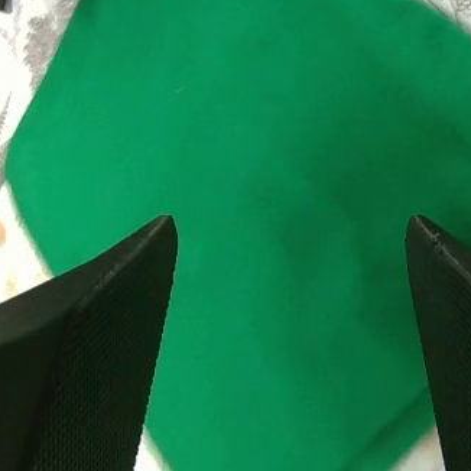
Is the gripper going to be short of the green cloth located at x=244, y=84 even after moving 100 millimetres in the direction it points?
no
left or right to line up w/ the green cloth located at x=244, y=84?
left
